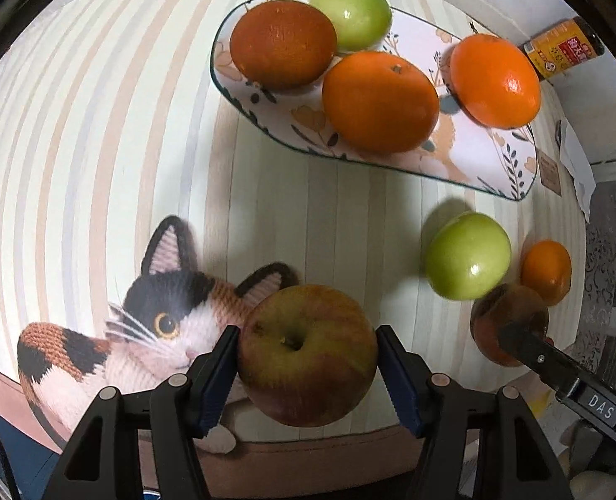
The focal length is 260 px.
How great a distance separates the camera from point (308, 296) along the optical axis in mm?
100

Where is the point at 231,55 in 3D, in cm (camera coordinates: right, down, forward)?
(-3.8, -9.9, 9.8)

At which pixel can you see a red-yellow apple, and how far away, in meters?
[307,366], 0.080 meters

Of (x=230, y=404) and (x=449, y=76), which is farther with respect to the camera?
(x=449, y=76)

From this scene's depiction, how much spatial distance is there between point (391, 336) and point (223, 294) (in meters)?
0.090

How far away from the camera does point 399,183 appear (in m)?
0.154

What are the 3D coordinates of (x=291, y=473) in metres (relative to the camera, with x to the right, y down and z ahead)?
(-0.013, 0.172, 0.142)

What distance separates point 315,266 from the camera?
14.4 centimetres

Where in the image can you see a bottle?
(564,47)

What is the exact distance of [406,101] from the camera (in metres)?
0.095

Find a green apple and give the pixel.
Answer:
(353, 13)

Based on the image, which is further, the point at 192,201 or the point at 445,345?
the point at 445,345

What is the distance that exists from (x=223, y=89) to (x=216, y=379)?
12.8cm

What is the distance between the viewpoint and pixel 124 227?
0.122 meters

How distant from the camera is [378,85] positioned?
93 millimetres

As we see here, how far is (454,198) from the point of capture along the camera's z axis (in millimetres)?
163

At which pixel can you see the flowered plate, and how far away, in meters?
(514, 174), 0.159 meters

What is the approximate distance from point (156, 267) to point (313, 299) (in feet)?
0.303

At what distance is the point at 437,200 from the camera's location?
16.0 cm

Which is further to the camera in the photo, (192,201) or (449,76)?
(449,76)

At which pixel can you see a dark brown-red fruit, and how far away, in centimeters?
[282, 43], 8.7 centimeters

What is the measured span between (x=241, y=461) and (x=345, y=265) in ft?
0.529
